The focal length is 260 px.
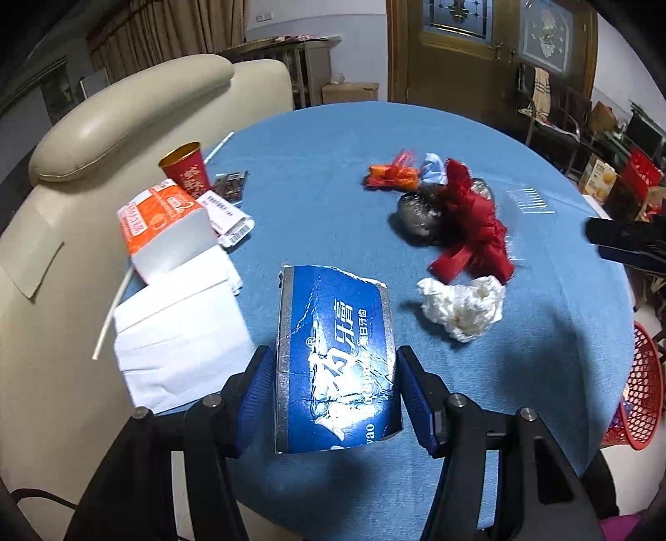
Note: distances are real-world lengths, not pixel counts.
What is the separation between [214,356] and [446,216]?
0.824 ft

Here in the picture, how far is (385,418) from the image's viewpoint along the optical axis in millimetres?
98

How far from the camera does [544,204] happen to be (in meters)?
0.301

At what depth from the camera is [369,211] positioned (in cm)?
29.4

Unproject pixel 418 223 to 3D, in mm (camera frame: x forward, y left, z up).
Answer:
(244, -88, 64)

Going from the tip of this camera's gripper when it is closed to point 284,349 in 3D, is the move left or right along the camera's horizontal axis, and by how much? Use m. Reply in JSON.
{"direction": "left", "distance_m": 0.020}

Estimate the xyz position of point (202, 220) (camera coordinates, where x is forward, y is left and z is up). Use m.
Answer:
(0.219, 0.125, 0.063)

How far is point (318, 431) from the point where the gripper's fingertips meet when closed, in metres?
0.048

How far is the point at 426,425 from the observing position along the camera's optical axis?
0.231 feet

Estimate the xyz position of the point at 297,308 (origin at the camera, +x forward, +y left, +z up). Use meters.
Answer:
(0.113, 0.016, -0.010)

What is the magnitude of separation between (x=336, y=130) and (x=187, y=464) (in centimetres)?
56.1

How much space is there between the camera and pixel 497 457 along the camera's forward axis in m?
0.130

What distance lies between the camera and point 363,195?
1.028 ft

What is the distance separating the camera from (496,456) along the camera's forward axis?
13.0cm

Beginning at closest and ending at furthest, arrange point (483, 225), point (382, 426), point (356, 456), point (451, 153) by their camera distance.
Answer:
point (382, 426) < point (356, 456) < point (483, 225) < point (451, 153)

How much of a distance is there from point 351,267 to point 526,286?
0.194 metres

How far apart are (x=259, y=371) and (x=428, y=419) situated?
0.067 metres

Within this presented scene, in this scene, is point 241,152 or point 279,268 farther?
point 241,152

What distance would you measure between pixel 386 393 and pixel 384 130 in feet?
1.687

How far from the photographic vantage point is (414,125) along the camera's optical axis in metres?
0.476

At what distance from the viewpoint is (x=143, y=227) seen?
0.195 m

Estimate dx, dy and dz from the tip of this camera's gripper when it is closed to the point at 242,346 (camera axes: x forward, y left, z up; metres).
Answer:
(0.054, 0.069, -0.012)

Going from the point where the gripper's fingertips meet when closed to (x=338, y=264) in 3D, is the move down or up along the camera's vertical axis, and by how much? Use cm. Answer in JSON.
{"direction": "up", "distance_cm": 5.6}

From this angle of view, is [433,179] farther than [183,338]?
Yes

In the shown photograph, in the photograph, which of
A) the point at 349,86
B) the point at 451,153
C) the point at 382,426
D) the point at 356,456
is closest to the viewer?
the point at 382,426

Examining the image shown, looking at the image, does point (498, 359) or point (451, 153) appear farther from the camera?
point (451, 153)

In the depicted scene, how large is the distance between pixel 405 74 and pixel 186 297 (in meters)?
2.727
